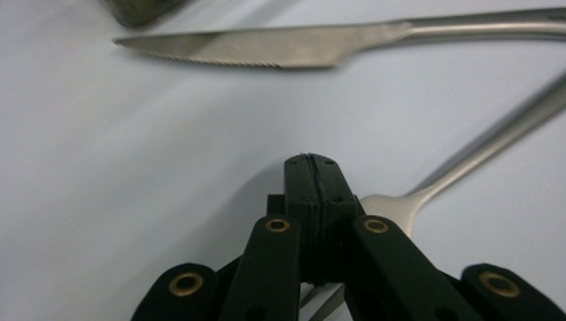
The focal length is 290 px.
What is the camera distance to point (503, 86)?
0.438ft

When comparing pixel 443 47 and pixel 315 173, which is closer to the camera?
pixel 315 173

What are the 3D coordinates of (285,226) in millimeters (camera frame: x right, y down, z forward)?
(1, 17, 74)

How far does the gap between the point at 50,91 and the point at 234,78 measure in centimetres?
8.5

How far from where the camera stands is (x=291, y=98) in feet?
0.417

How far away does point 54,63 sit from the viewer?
132 millimetres

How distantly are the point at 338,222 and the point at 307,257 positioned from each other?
13 mm

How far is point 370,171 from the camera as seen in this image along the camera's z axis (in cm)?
10.4

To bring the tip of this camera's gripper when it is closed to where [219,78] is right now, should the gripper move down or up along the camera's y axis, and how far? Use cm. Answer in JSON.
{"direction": "up", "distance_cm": 4.0}

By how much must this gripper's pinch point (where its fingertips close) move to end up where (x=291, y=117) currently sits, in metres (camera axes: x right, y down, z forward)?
(-0.006, -0.025, 0.003)

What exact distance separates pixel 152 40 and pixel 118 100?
3.2 cm

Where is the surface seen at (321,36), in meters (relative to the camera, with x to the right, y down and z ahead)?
(0.017, -0.055, 0.129)

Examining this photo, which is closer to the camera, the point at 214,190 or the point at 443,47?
the point at 214,190

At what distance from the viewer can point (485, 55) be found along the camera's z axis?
0.452 feet

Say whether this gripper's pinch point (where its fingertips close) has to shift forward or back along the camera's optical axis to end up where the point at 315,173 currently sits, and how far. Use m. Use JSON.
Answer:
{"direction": "back", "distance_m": 0.023}

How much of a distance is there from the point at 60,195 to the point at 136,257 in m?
0.041

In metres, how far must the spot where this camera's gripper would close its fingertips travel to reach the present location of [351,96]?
0.045

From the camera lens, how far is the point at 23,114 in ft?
0.409

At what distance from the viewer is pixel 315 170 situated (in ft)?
0.302

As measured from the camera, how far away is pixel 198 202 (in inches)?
4.60

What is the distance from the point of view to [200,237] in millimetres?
113

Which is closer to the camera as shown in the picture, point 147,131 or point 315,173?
point 315,173

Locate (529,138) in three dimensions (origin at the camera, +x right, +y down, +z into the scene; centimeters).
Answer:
(10.9, -1.0, 12.7)

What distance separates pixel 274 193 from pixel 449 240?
6.0 cm

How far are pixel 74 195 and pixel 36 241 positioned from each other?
2.1 cm
